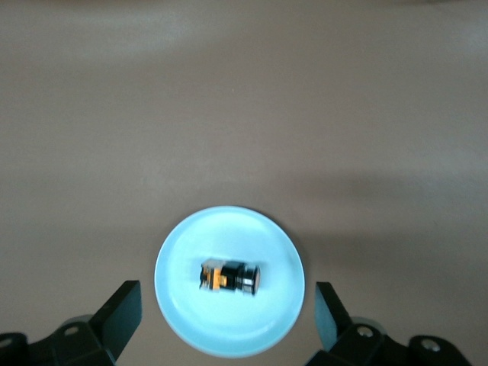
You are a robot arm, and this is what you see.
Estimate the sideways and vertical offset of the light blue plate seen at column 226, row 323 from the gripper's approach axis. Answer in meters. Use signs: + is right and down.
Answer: [-0.016, 0.132]
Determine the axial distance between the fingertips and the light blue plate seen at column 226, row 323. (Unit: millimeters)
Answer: 201
